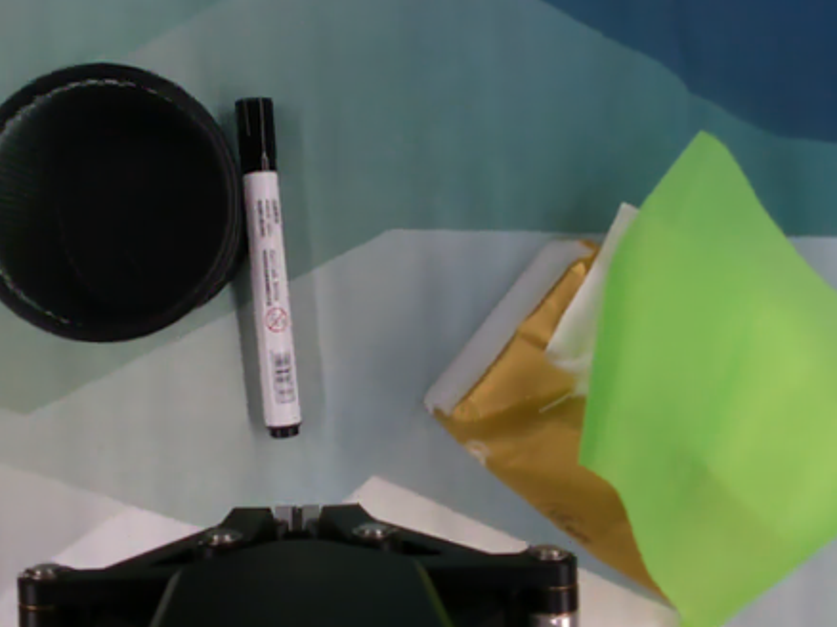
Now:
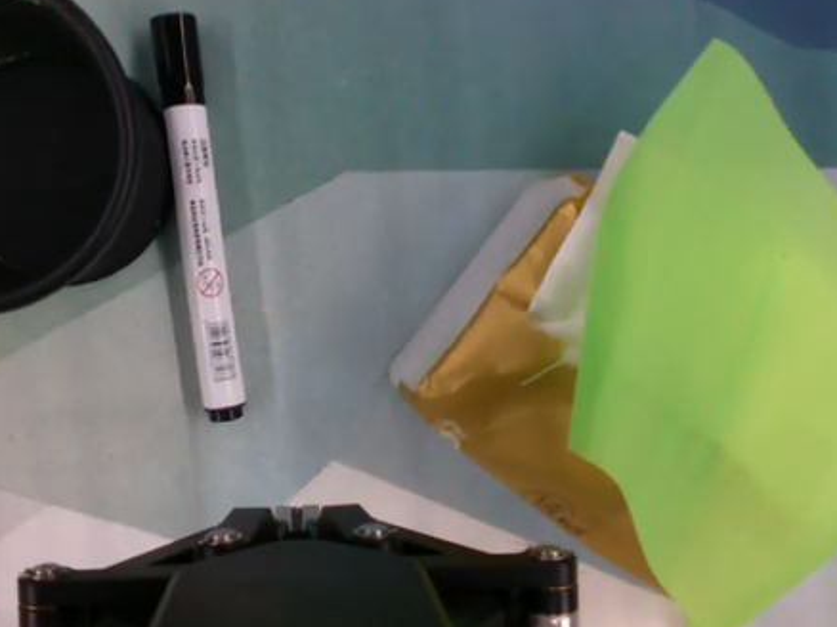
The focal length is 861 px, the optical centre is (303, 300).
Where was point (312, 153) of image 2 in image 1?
[364, 213]
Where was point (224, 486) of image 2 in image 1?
[281, 494]
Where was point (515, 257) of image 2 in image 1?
[534, 305]
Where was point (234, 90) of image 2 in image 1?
[300, 160]
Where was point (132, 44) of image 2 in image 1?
[222, 122]
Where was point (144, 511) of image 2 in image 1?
[212, 513]
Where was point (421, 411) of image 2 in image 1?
[453, 432]
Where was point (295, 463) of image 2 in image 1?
[341, 475]
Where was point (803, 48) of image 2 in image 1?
[779, 136]
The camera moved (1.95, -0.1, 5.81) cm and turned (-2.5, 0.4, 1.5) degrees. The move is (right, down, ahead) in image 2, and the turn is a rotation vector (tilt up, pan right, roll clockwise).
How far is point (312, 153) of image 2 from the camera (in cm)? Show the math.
In image 1: (364, 213)
Lens distortion: small
Without the rotation = (364, 213) rotated by (2.5, -0.4, -1.5) degrees = (355, 173)
Disparity in x = 355 - 312 = 43 px
Pixels from centre = 355 - 303 = 52 px
Depth = (focal length · move right - pixels from centre · move ahead) / disparity = (861 · 1.95 - 52 · 5.81) / 43 = (1678.95 - 302.12) / 43 = 1376.83 / 43 = 32.0 cm
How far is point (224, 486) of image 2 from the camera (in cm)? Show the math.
In image 1: (281, 494)
Lens distortion: small
Without the rotation = (281, 494) rotated by (2.5, -0.4, -1.5) degrees = (280, 456)
Disparity in x = 280 - 224 = 56 px
Pixels from centre = 280 - 303 = -23 px
Depth = (focal length · move right - pixels from centre · move ahead) / disparity = (861 · 1.95 - (-23) · 5.81) / 56 = (1678.95 - (-133.63)) / 56 = 1812.58 / 56 = 32.4 cm
